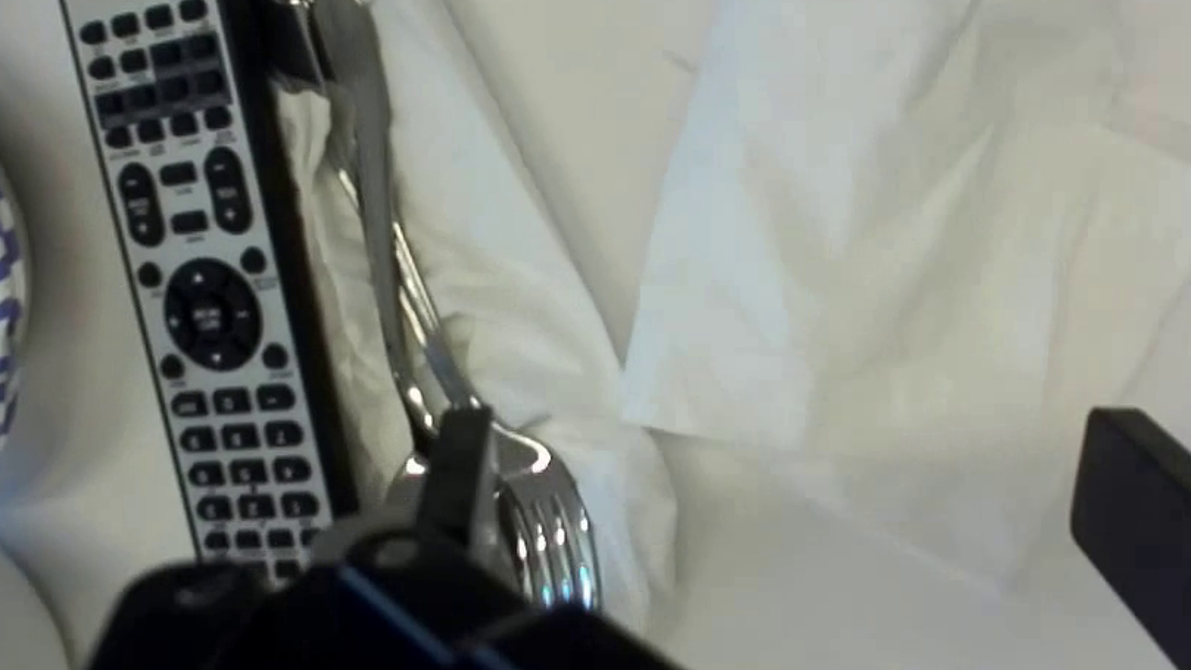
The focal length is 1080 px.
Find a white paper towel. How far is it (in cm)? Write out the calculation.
Location: (926, 245)
Edges: (688, 115), (1159, 320)
Size in the image = √((1159 - 688)² + (320 - 115)²) = 514 px
Real size ≈ 10.7 cm
Depth = focal length × real size / size in the image = 1080 × 10.7 / 514 = 22.5 cm
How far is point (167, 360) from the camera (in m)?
0.281
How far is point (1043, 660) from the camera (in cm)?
24.5
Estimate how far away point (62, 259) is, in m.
0.312
